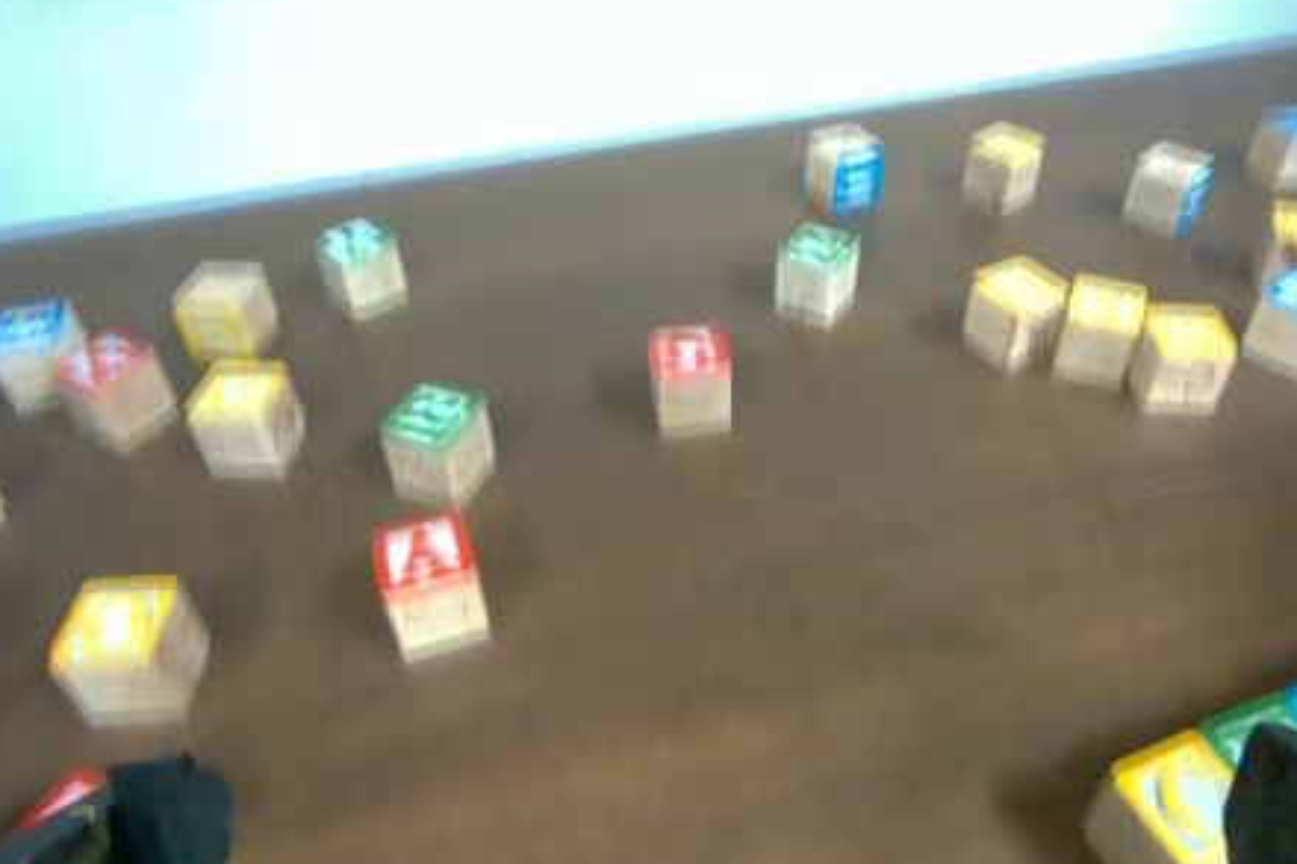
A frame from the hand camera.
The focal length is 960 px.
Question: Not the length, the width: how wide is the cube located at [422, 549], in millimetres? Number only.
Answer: 30

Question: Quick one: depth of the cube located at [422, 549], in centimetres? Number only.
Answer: 31.4

